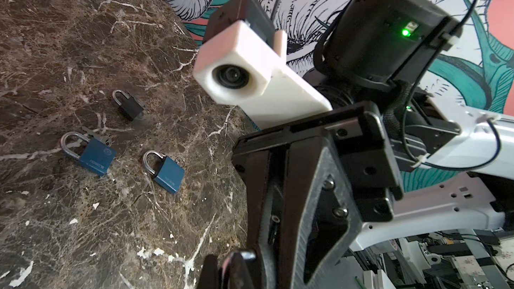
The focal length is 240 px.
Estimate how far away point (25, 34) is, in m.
0.321
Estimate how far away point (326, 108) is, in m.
0.152
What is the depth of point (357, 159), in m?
0.141
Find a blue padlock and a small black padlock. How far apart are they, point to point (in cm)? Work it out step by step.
Blue padlock: pixel (167, 177), depth ≈ 36.6 cm
Small black padlock: pixel (129, 106), depth ≈ 38.1 cm
Gap in the image plane ≈ 12.1 cm
Depth gap = 38.1 - 36.6 = 1.5 cm
Distance = √(gap in the image plane² + depth gap²) = √(12.1² + 1.5²) = 12.2 cm
